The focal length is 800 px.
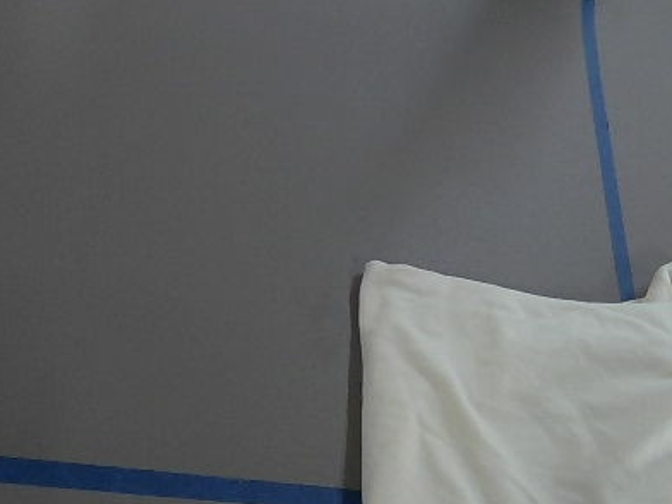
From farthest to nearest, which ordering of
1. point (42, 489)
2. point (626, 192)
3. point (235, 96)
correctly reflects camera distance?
1. point (626, 192)
2. point (235, 96)
3. point (42, 489)

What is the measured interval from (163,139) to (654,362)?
0.270 metres

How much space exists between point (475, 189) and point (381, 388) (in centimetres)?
13.5

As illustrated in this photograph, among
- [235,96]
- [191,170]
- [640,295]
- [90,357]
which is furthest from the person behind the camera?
[640,295]

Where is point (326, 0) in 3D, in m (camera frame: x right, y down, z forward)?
(-0.005, -0.143, 0.465)

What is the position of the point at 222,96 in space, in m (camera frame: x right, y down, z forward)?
(-0.058, -0.079, 0.411)

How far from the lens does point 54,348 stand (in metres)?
0.324

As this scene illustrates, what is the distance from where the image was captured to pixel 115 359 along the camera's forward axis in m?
0.330

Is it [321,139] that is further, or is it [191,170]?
[321,139]

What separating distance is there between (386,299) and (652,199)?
19.7 cm

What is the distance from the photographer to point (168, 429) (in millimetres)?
323

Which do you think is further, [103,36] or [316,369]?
[103,36]

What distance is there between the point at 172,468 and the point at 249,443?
34 millimetres

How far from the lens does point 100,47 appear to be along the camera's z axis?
1.317ft

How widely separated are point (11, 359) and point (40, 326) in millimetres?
18

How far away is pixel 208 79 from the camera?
413mm

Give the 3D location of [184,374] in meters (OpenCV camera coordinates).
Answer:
(-0.064, 0.052, 0.336)

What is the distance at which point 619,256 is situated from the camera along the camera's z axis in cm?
44.8

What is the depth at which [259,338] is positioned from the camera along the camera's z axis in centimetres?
35.4

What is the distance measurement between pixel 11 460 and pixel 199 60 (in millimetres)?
219

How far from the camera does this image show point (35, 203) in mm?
352

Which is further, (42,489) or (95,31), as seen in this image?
(95,31)

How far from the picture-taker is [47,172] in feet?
1.184
